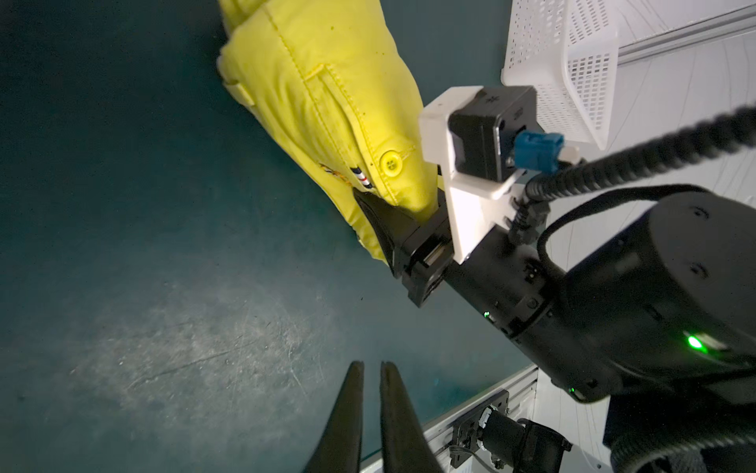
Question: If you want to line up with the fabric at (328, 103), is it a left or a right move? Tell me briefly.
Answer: Left, no doubt.

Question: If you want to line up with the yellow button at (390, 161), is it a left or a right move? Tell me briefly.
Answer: Right, no doubt.

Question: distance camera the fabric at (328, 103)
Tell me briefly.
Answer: About 15.5 centimetres.

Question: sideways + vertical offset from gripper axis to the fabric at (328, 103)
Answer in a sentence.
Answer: In the tool frame, pointing the fingers straight at the fabric at (328, 103) calls for a shift of 2.7 centimetres left and 8.0 centimetres up.

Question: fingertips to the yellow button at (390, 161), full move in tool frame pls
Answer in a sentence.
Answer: Move 1.0 centimetres right, 4.8 centimetres up and 10.9 centimetres forward.

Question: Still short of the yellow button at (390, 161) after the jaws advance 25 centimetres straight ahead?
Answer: no

